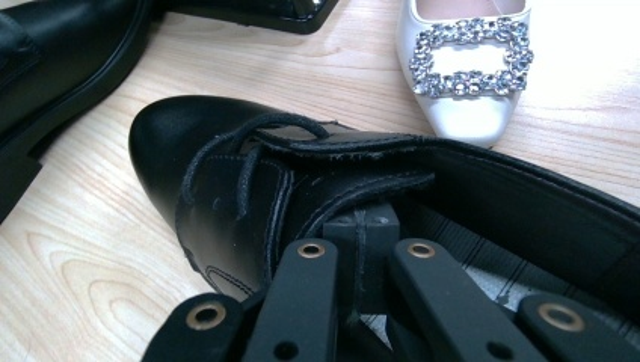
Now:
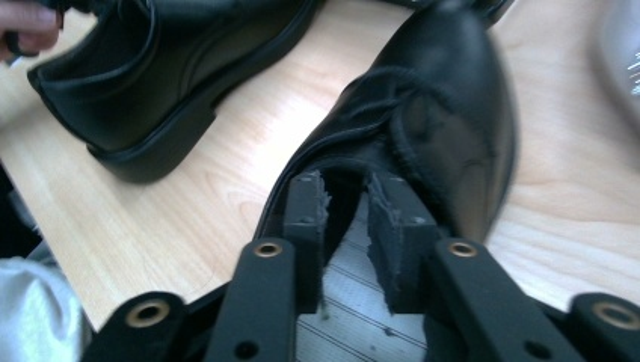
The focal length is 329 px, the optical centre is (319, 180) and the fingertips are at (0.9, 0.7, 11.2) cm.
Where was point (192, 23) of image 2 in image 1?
out of view
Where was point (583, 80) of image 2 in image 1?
[390, 82]
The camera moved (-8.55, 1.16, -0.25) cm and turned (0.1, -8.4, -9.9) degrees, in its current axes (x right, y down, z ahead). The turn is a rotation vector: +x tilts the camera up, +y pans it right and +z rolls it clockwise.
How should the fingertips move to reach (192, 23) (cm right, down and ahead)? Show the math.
Same point in image 1: out of view, so can't triangulate
Estimated depth ≈ 23.5 cm
Right of the camera = (x - centre x) * depth / focal length = (192 - 319) * 23.5 / 329 = -9.1 cm
Down from the camera = (y - centre y) * depth / focal length = (23 - 180) * 23.5 / 329 = -11.2 cm
From the fingertips = (right, down, depth) - fingertips = (-9.1, -11.2, 23.5) - (0.9, 0.7, 11.2) = (-10.0, -11.9, 12.3) cm
If I closed now, would that point be between the fingertips? no
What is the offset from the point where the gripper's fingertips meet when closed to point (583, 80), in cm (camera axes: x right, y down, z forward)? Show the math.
Same point in image 1: (390, 82)
Lens distortion: small
With the camera's turn undone = (390, 82) rotated by (-0.1, 8.4, 9.9) degrees = (459, 97)
Parallax in x = 459 - 583 = -124 px
Pixels from centre = 459 - 319 = 140 px
Depth = (focal length * move right - pixels from centre * move ahead) / parallax = (329 * (-8.55) - 140 * (-0.25)) / (-124) = (-2812.95 - (-35)) / (-124) = -2777.95 / (-124) = 22.4 cm
Right of the camera ≈ 18.2 cm
Down from the camera ≈ -6.9 cm
From the fingertips = (right, down, depth) - fingertips = (18.2, -6.9, 22.4) - (0.9, 0.7, 11.2) = (17.3, -7.6, 11.2) cm
If I closed now, would that point be between the fingertips? no
